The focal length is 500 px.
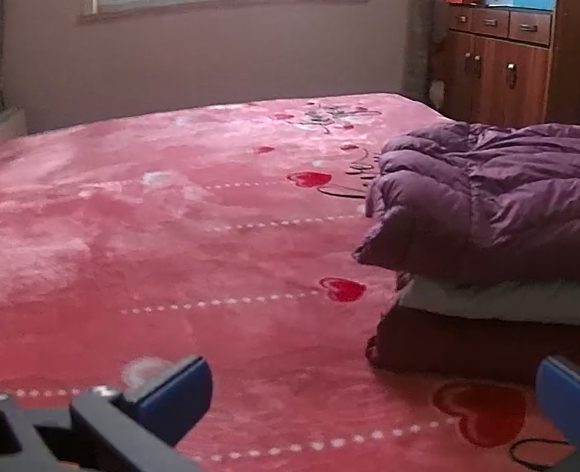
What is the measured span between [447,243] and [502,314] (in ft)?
0.265

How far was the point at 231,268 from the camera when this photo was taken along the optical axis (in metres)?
0.622

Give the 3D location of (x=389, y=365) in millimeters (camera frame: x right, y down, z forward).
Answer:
(88, 118, 437)

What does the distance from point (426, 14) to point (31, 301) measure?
7.548 feet

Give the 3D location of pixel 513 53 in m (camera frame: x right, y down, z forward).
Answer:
(0.843, -0.719, 1.703)

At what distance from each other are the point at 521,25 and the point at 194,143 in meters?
1.308

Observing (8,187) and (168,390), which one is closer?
(168,390)

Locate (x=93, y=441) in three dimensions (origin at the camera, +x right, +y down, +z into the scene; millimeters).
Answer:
(-37, 37, 81)

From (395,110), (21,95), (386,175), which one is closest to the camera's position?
(386,175)

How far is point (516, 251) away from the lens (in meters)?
0.354

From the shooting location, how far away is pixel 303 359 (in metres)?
0.462

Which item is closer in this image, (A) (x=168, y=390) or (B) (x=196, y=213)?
(A) (x=168, y=390)

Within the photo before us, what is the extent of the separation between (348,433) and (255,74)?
86.67 inches

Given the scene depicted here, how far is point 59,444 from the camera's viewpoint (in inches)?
3.31

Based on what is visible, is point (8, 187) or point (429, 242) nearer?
point (429, 242)

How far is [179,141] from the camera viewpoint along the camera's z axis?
46.22 inches

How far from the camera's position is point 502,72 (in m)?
1.792

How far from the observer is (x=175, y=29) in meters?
2.216

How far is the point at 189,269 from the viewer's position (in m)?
0.626

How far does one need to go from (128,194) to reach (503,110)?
1.556 meters

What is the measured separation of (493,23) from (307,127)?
1.141 m

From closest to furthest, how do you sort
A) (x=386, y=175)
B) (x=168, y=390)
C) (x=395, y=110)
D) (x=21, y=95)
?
(x=168, y=390)
(x=386, y=175)
(x=395, y=110)
(x=21, y=95)

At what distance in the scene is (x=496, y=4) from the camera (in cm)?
176.1
